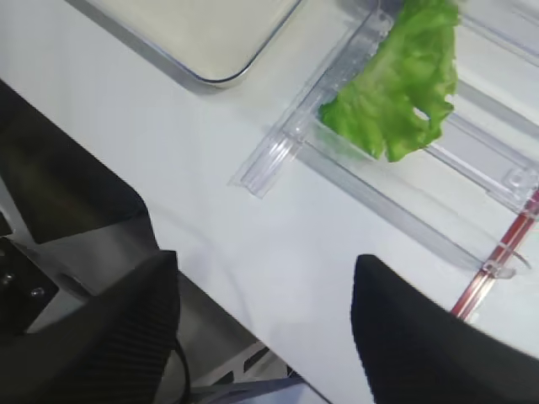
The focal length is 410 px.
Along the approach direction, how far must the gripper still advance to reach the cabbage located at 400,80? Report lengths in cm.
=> Close to 14.0 centimeters.
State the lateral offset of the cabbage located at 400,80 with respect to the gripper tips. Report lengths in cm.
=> Approximately 7.6 centimeters right.
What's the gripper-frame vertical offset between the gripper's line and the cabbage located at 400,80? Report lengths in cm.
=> Estimate: 3.9 centimeters up.
